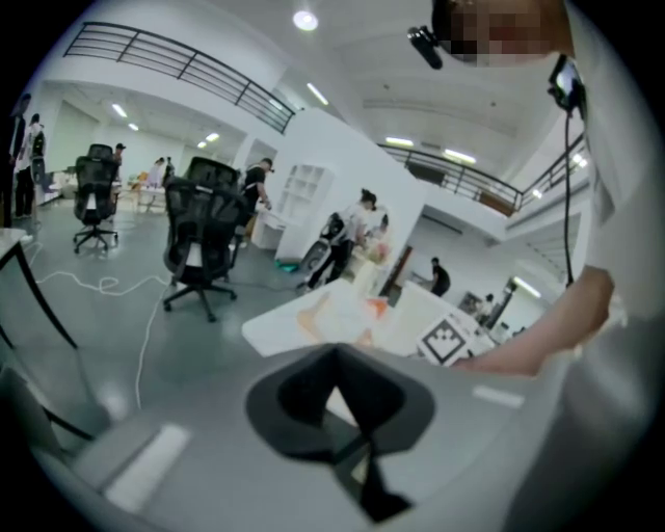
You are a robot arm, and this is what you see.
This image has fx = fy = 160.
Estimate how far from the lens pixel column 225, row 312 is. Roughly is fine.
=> About 48 in from the camera.
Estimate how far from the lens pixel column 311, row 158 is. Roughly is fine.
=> About 114 in from the camera.
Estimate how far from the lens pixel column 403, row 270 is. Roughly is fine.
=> About 166 in from the camera.
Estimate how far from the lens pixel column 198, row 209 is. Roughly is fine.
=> About 28 in from the camera.
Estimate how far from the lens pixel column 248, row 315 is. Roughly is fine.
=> About 52 in from the camera.
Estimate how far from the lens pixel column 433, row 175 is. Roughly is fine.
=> About 124 in from the camera.
